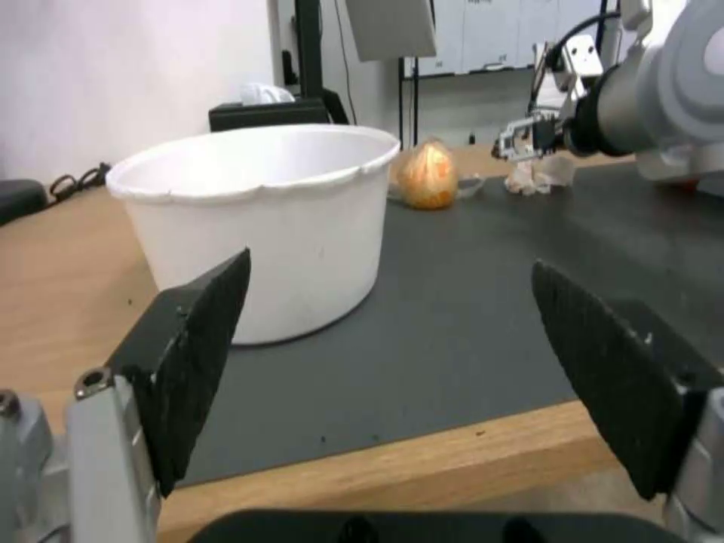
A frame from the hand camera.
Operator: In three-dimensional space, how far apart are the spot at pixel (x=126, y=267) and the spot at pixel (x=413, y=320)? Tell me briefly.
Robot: Around 31.4 centimetres, point to point.
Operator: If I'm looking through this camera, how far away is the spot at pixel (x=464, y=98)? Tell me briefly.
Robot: Maybe 308.1 centimetres.
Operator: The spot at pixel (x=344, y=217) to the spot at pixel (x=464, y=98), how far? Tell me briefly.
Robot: roughly 316.1 centimetres
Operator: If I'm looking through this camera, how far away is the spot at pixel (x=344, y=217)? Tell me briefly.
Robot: It's about 24.4 centimetres away.
